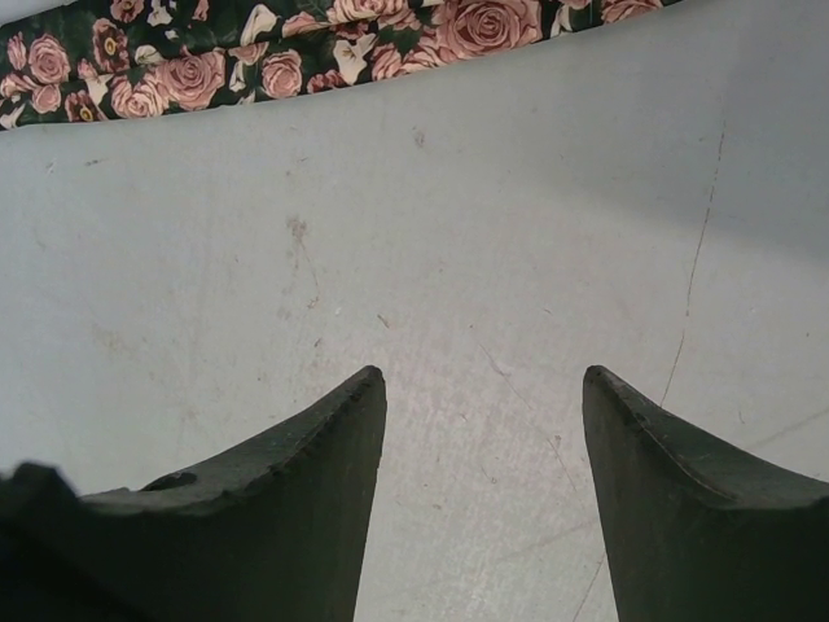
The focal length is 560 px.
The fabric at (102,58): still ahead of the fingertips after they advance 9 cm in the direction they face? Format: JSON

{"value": true}

